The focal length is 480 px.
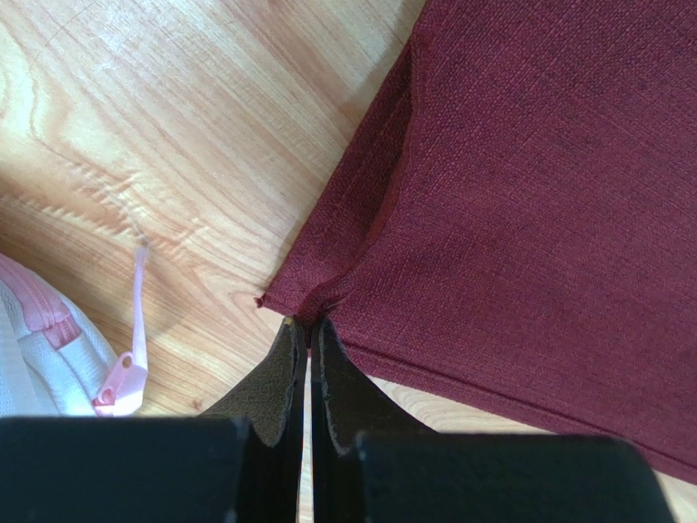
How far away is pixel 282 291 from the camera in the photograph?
0.189 meters

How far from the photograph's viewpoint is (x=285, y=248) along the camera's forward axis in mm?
177

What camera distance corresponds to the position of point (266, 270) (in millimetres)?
184

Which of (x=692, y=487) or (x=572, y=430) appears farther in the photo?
(x=692, y=487)

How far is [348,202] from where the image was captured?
164 millimetres

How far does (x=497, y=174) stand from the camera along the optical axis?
0.529 feet

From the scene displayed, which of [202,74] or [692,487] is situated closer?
[202,74]

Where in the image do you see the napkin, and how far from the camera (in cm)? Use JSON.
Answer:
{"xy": [587, 219], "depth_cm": 17.8}

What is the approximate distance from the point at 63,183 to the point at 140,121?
37 millimetres

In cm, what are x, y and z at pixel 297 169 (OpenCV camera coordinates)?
(-1.7, -3.0, 15.5)

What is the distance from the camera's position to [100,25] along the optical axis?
12.1cm

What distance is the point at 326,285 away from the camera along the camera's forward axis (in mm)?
184

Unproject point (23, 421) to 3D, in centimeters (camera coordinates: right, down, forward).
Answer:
(-2.3, 1.1, 3.1)

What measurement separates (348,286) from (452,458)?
153 mm

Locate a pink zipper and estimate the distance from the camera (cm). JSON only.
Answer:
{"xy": [122, 385], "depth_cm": 17.3}

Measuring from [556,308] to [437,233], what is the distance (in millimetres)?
71

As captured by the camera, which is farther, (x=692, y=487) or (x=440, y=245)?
(x=692, y=487)

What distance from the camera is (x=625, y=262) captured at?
0.636ft

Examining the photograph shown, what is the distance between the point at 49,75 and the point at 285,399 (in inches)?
4.52
